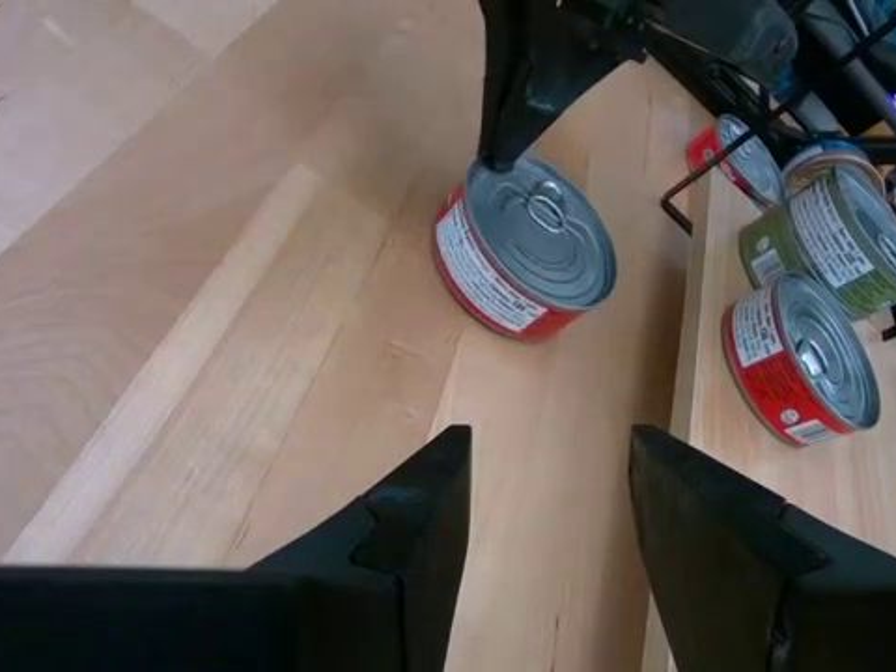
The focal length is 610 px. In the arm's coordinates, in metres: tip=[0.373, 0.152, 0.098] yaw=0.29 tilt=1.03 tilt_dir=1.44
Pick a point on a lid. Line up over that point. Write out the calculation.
Lid: at (544, 236)
Going straight down, the gripper lands at: (333, 561)
Error right in the image ≈ 0.066 m
Error up in the image ≈ 0.143 m
Image right, in the arm's axes = (cos(yaw), sin(yaw)) = (cos(0.29), sin(0.29)) = (0.958, 0.286)
Image up, in the arm's axes = (-sin(yaw), cos(yaw)) = (-0.286, 0.958)
Move = error right × image right + error up × image up = 0.066 × (0.958, 0.286) + 0.143 × (-0.286, 0.958) = (0.022, 0.156) m
Target = tip + move = (0.373, 0.152) + (0.022, 0.156) = (0.395, 0.308) m
Length of the move = √(0.022² + 0.156²) = 0.158 m
Lined up to begin with (within 0.02 m)? 0.158 ≥ 0.02, so no
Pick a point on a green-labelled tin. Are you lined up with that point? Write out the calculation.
Green-labelled tin: at (835, 236)
Going straight down, the gripper lands at: (333, 561)
Error right in the image ≈ 0.214 m
Error up in the image ≈ 0.173 m
Image right, in the arm's axes = (cos(yaw), sin(yaw)) = (cos(0.29), sin(0.29)) = (0.958, 0.286)
Image up, in the arm's axes = (-sin(yaw), cos(yaw)) = (-0.286, 0.958)
Move = error right × image right + error up × image up = 0.214 × (0.958, 0.286) + 0.173 × (-0.286, 0.958) = (0.156, 0.227) m
Target = tip + move = (0.373, 0.152) + (0.156, 0.227) = (0.529, 0.379) m
Length of the move = √(0.156² + 0.227²) = 0.275 m
Lined up (within 0.02 m)? 0.275 ≥ 0.02, so no
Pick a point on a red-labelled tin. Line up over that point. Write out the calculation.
Red-labelled tin: at (747, 167)
Going straight down, the gripper lands at: (333, 561)
Error right in the image ≈ 0.258 m
Error up in the image ≈ 0.302 m
Image right, in the arm's axes = (cos(yaw), sin(yaw)) = (cos(0.29), sin(0.29)) = (0.958, 0.286)
Image up, in the arm's axes = (-sin(yaw), cos(yaw)) = (-0.286, 0.958)
Move = error right × image right + error up × image up = 0.258 × (0.958, 0.286) + 0.302 × (-0.286, 0.958) = (0.161, 0.363) m
Target = tip + move = (0.373, 0.152) + (0.161, 0.363) = (0.534, 0.515) m
Length of the move = √(0.161² + 0.363²) = 0.397 m
Lined up to begin with (within 0.02 m)? 0.397 ≥ 0.02, so no
